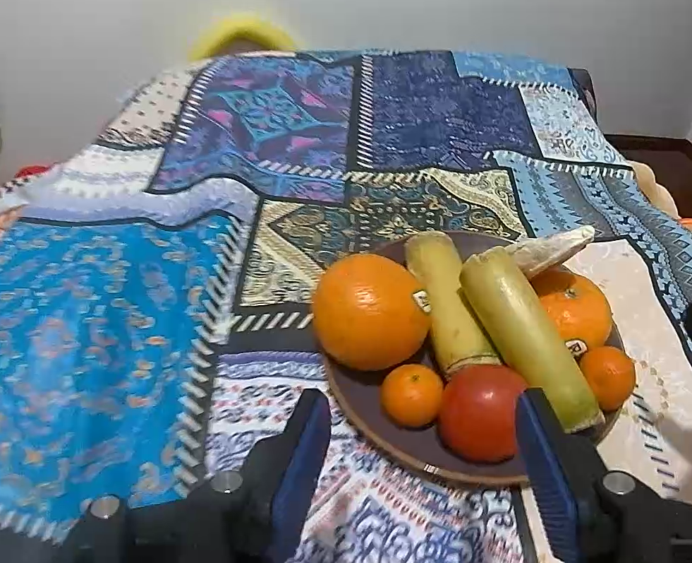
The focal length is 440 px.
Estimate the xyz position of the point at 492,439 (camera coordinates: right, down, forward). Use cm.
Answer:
(6.8, 7.5, 18.8)

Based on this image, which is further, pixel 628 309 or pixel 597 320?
pixel 628 309

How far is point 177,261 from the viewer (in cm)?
32.1

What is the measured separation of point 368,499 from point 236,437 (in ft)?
0.258

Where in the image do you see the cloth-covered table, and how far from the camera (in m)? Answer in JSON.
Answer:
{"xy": [93, 313], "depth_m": 0.256}

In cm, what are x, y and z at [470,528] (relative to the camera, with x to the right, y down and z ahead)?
(5.8, 12.5, 18.8)

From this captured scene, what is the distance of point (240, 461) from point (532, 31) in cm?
154.1

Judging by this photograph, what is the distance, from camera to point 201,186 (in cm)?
35.7

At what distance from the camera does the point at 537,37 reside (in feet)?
4.040

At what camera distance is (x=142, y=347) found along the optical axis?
0.874 ft

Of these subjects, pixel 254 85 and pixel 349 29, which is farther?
pixel 349 29

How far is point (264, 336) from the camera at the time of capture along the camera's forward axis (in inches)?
10.73

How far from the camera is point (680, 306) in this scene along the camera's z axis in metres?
0.282

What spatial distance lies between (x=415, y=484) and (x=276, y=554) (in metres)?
0.160

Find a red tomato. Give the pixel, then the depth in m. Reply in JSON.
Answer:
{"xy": [481, 411], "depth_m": 0.190}

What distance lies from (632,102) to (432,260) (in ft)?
6.045

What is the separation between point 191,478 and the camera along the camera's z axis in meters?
0.210

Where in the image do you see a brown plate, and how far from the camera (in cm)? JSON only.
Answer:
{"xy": [395, 447], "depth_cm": 20.5}

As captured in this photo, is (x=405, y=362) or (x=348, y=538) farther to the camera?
(x=405, y=362)

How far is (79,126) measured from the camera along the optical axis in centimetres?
115.1
